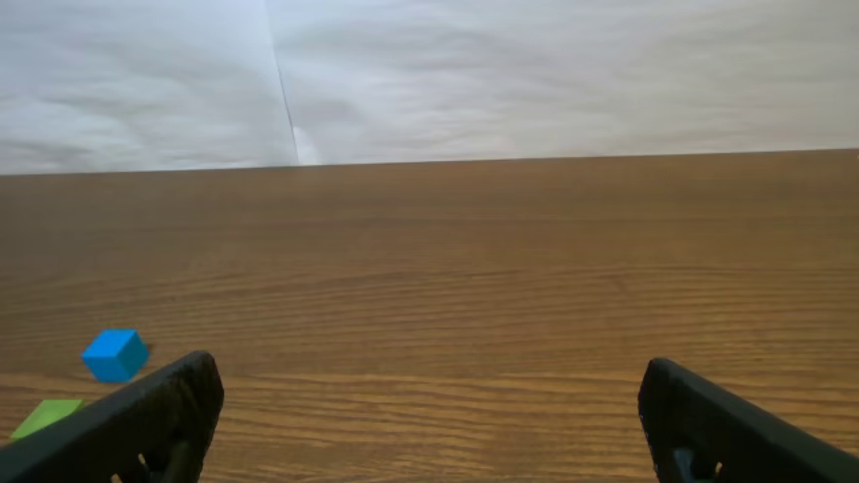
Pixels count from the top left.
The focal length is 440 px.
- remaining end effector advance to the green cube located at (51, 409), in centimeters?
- 11.1 centimeters
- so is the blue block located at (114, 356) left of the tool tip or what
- Yes
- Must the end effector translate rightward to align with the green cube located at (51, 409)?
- No
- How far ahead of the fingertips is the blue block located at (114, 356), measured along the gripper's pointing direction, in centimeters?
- 15.8 centimeters
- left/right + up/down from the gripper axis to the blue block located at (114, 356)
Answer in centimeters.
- Left 22.5 centimeters, then down 14.2 centimeters
